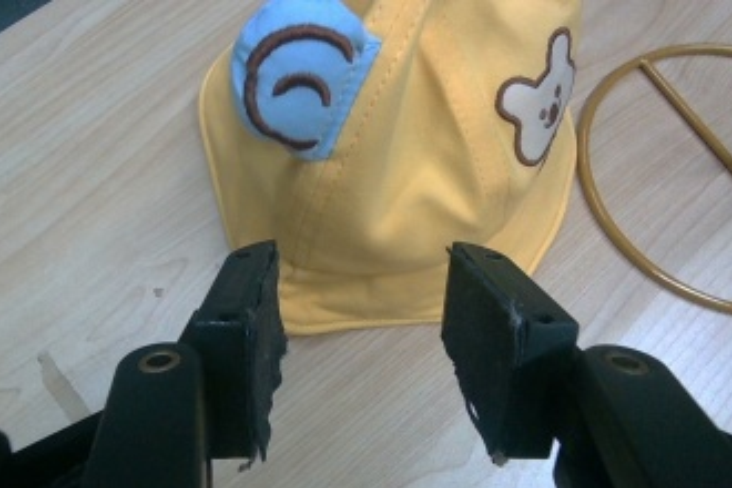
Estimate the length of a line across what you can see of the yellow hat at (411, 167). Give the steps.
Actual span ≈ 18.9 cm
Edges: (211, 167), (573, 167)
Span in pixels = 573 - 211 = 362 px
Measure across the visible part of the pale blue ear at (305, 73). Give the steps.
Actual span ≈ 3.6 cm
Edges: (238, 42), (355, 96)
Span in pixels = √((355 - 238)² + (96 - 42)²) = 129 px
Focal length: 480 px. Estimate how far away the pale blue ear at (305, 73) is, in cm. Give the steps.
Distance from the camera = focal length · actual span / span in pixels = 480 · 3.6 / 129 = 13.4 cm
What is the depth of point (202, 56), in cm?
28.8
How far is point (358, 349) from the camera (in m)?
0.232
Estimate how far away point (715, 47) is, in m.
0.274
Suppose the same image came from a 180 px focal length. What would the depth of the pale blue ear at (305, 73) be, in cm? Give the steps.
Distance from the camera = focal length · actual span / span in pixels = 180 · 3.6 / 129 = 5.0 cm
